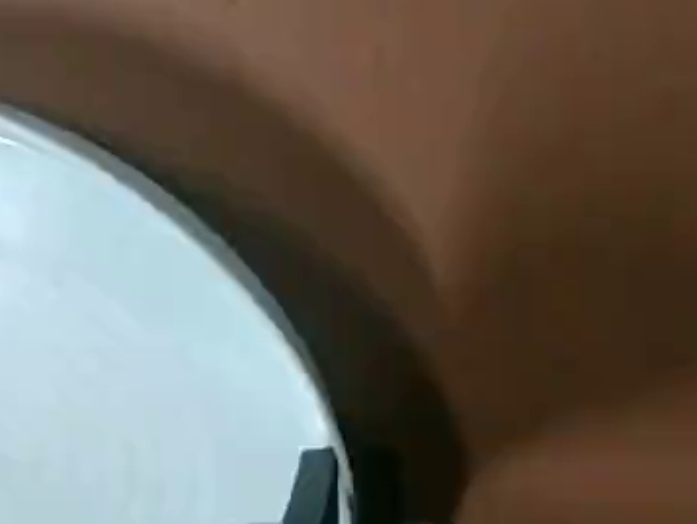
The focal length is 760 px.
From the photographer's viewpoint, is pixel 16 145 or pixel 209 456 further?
pixel 209 456

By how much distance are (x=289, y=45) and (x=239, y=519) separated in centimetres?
10.3

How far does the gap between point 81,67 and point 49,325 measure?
5.3 cm

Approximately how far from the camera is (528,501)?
16.4 centimetres

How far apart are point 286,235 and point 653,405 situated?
80 millimetres

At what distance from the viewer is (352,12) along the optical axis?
121 millimetres

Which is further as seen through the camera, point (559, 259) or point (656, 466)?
point (656, 466)

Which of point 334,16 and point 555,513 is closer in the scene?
point 334,16

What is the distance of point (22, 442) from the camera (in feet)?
0.557

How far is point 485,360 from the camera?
0.148 meters

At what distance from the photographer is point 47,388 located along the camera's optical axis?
0.162 metres

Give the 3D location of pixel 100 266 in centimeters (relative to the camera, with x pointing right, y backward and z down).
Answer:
(-4.7, -14.6, 0.1)

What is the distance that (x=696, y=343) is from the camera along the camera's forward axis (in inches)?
5.50

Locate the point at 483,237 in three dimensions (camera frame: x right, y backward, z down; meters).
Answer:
(0.024, -0.136, -0.005)

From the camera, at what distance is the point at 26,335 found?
0.157 metres

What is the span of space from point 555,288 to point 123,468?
0.328 ft

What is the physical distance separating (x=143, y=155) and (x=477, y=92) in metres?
0.061

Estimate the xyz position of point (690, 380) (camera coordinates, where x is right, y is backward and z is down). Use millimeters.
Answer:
(66, -144, 23)

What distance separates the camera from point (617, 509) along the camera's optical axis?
0.536 feet

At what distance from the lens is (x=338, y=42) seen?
123 mm

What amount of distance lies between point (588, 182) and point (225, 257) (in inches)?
2.53
